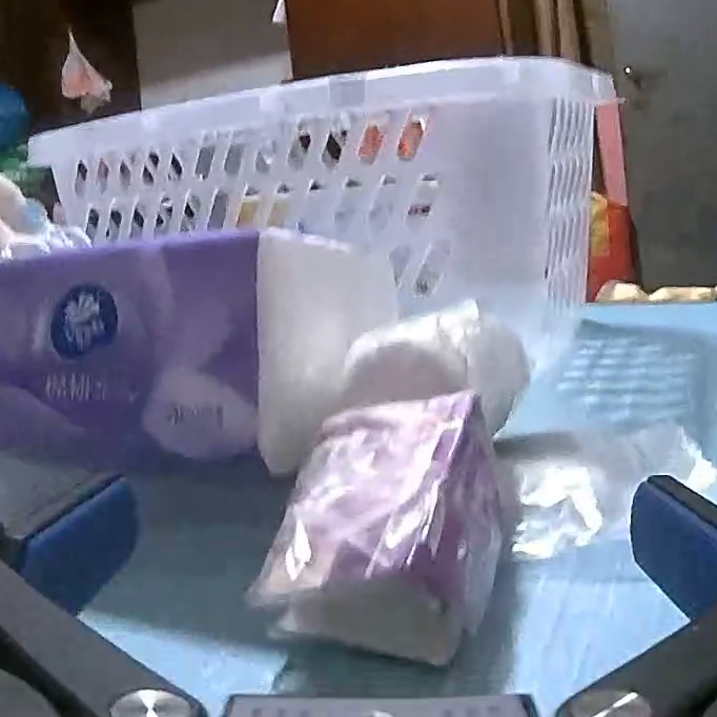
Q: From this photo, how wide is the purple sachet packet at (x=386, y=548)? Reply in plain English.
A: The purple sachet packet at (x=386, y=548) is approximately 4.9 cm in width.
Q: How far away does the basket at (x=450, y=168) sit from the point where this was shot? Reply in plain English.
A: In camera coordinates, the basket at (x=450, y=168) has a depth of 29.3 cm.
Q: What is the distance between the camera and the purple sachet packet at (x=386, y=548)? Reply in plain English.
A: Looking through the camera, the purple sachet packet at (x=386, y=548) is about 14.6 cm away.
